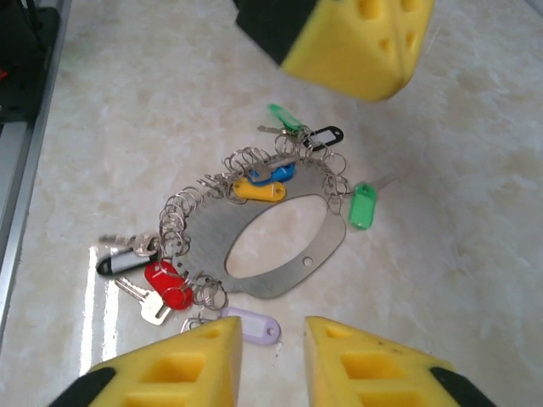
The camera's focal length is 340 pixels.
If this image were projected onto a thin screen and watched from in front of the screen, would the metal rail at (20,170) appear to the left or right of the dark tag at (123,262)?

Left.

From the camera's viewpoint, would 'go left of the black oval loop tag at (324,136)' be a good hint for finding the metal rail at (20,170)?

Yes.

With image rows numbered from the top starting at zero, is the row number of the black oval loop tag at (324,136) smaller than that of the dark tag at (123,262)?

Yes.

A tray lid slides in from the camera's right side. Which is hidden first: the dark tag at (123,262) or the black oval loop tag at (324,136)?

The black oval loop tag.

